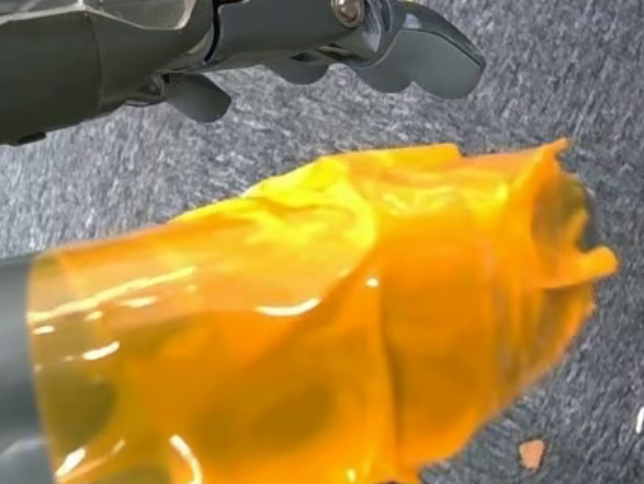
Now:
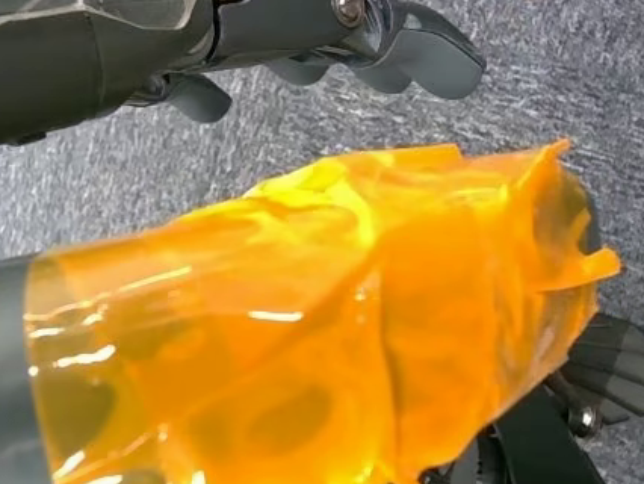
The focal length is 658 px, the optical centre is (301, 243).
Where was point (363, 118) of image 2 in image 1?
[255, 129]
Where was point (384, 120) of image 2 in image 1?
[275, 133]
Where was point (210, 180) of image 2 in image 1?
[114, 176]
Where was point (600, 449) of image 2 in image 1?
hidden
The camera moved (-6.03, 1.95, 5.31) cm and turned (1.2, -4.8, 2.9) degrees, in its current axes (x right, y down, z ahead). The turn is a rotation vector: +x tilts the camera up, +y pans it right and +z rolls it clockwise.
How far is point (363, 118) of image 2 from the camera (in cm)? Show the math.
Same point in image 1: (255, 129)
Lens distortion: small
With the camera's turn undone = (255, 129) rotated by (-1.2, 4.8, -2.9) degrees = (305, 144)
Parallax in x = 305 - 363 = -58 px
Pixels from centre = 305 - 301 = 4 px
Depth = (focal length * move right - pixels from centre * move ahead) / parallax = (658 * (-6.03) - 4 * 5.31) / (-58) = (-3967.74 - 21.24) / (-58) = -3988.98 / (-58) = 68.8 cm
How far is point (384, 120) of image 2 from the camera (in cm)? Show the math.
Same point in image 1: (275, 133)
Lens distortion: small
With the camera's turn undone = (275, 133) rotated by (-1.2, 4.8, -2.9) degrees = (325, 147)
Parallax in x = 325 - 384 = -59 px
Pixels from centre = 325 - 301 = 24 px
Depth = (focal length * move right - pixels from centre * move ahead) / parallax = (658 * (-6.03) - 24 * 5.31) / (-59) = (-3967.74 - 127.44) / (-59) = -4095.18 / (-59) = 69.4 cm
